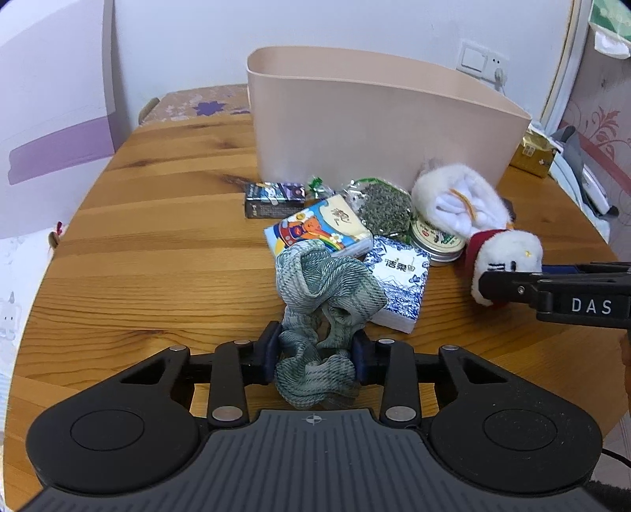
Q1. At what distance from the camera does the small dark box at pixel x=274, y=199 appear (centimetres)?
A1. 23.8cm

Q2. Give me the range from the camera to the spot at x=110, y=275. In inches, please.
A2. 7.9in

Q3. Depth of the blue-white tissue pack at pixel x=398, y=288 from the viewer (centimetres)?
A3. 18.6cm

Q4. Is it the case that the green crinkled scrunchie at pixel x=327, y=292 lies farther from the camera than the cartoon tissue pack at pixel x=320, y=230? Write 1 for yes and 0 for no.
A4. 0

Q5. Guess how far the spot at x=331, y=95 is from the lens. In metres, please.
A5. 0.189m

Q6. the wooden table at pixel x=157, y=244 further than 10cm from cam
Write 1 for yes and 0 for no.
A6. 1

